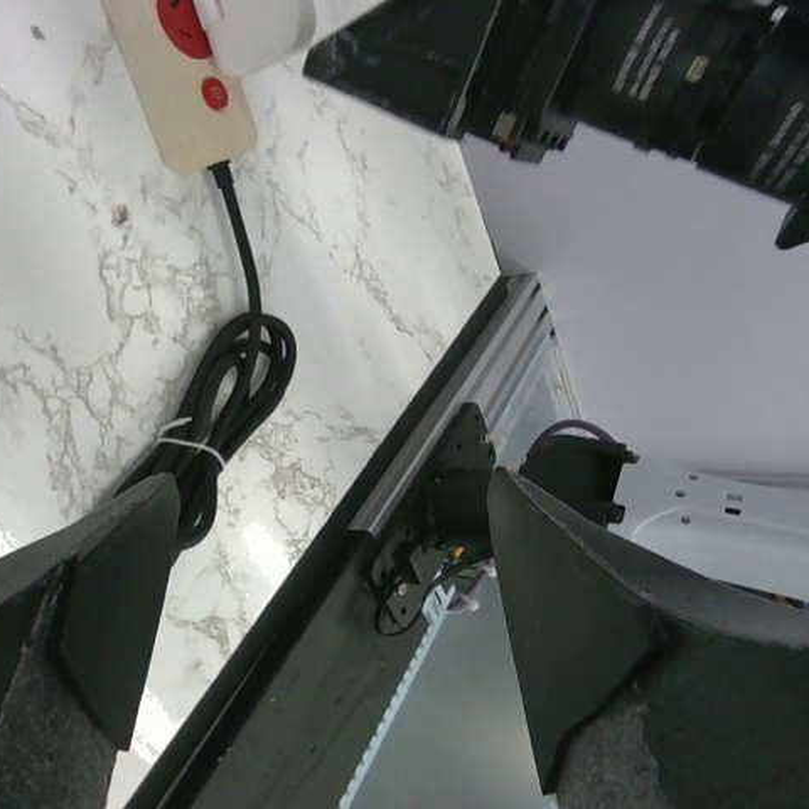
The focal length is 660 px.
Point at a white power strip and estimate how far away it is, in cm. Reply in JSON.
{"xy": [198, 110], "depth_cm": 32.6}
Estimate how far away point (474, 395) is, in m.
0.593
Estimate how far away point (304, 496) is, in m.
0.423
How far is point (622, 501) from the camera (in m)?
0.416
